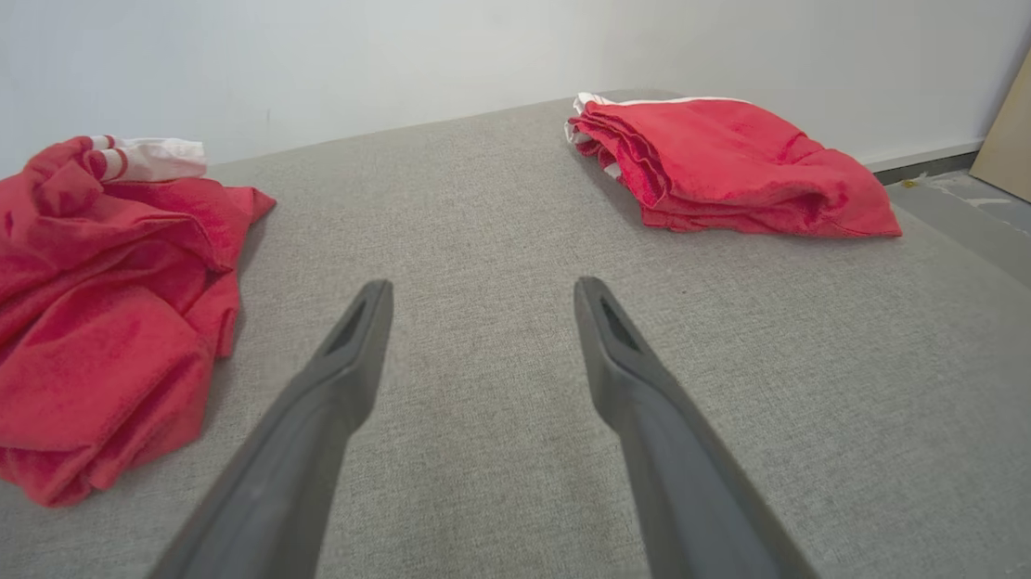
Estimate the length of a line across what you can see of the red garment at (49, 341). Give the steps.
Real span: about 14.5 cm
Edges: (7, 480), (105, 159)
Span in the image = sqrt((105 - 7)^2 + (480 - 159)^2) = 336 px
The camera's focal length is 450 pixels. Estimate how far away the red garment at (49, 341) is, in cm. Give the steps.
Depth = focal length * real span / span in the image = 450 * 14.5 / 336 = 19.4 cm
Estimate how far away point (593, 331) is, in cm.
9.4
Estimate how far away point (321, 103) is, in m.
0.591
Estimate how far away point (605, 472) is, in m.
0.171
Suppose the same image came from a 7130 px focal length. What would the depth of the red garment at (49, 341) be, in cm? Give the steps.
Depth = focal length * real span / span in the image = 7130 * 14.5 / 336 = 307.7 cm
